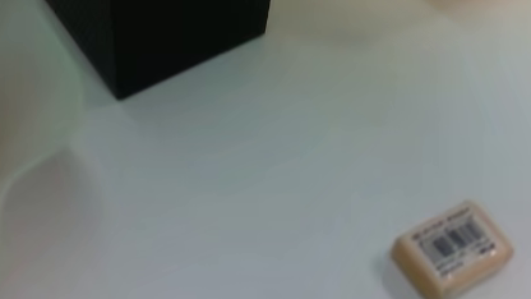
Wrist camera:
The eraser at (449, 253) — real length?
around 3.6 cm

